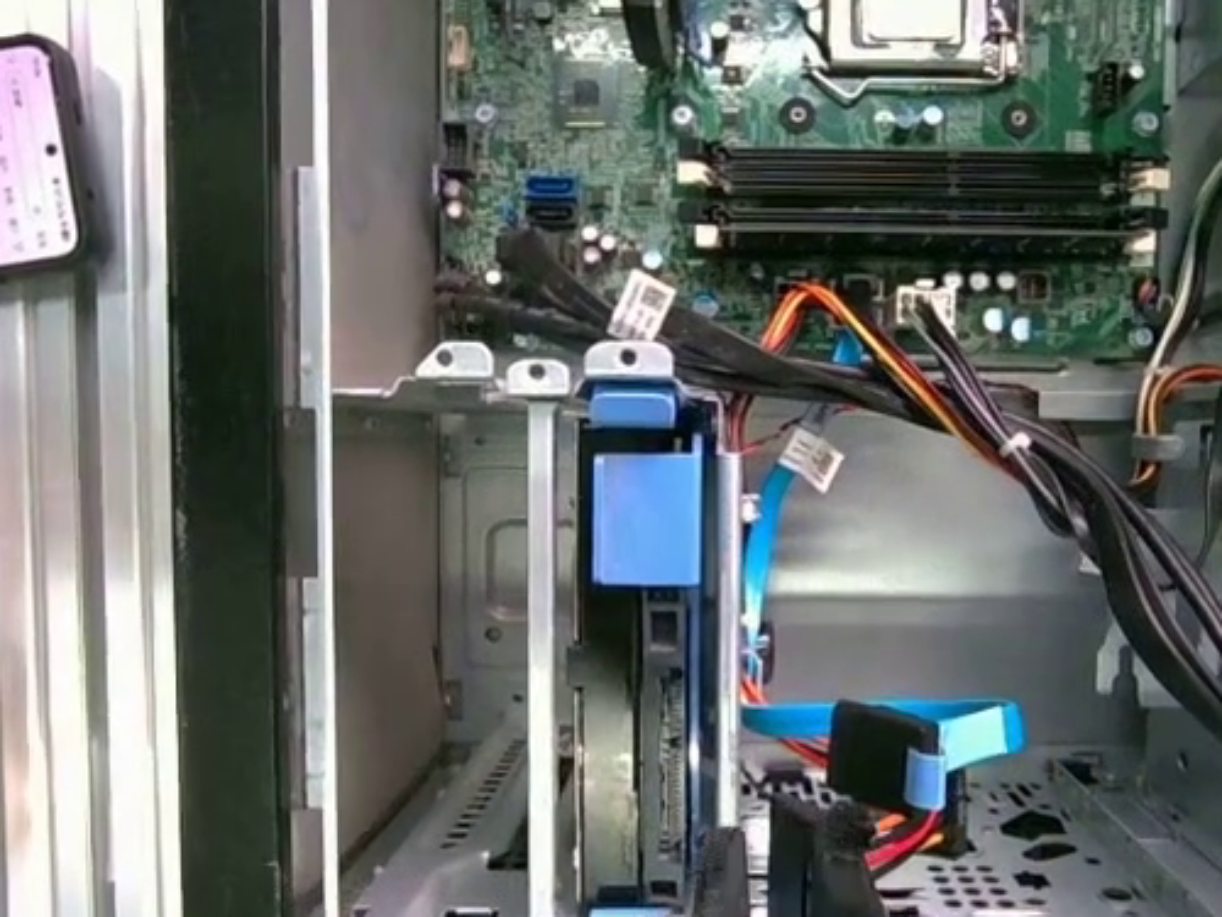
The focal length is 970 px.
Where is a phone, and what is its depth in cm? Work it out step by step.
Position in the image: (3, 160)
Edges: (20, 35), (20, 270)
Apparent size = 270 - 35 = 235 px
True size ~ 7.9 cm
Depth = focal length * true size / apparent size = 970 * 7.9 / 235 = 32.6 cm
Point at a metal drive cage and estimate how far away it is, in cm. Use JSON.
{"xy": [492, 629], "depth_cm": 34.7}
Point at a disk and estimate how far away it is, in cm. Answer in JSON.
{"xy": [643, 703], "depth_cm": 19.8}
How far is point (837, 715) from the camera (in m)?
0.15
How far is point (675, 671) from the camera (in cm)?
19.9
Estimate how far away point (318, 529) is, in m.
0.18
